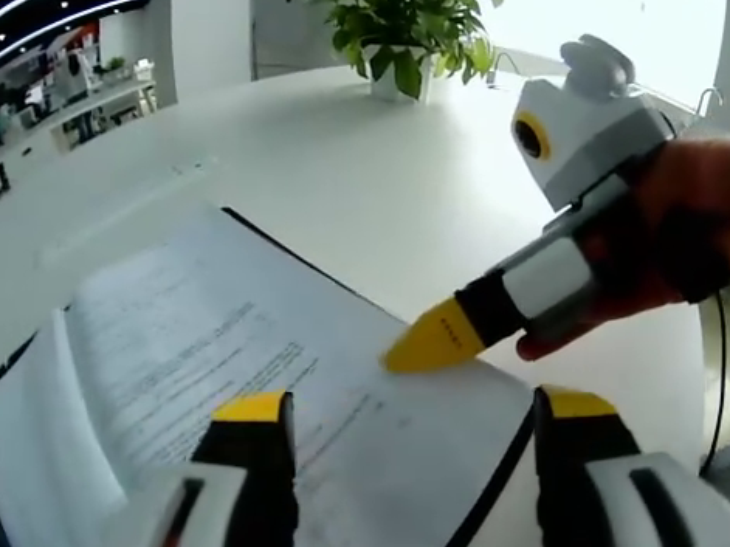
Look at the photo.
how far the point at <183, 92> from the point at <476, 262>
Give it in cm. 274.9
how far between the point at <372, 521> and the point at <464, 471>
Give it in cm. 4.7
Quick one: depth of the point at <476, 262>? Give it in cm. 24.6
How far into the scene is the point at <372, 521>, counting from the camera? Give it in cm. 11.0
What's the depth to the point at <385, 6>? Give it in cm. 48.2
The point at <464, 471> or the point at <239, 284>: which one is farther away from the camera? point at <239, 284>
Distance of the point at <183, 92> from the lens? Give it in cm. 202.1
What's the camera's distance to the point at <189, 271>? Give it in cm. 22.9
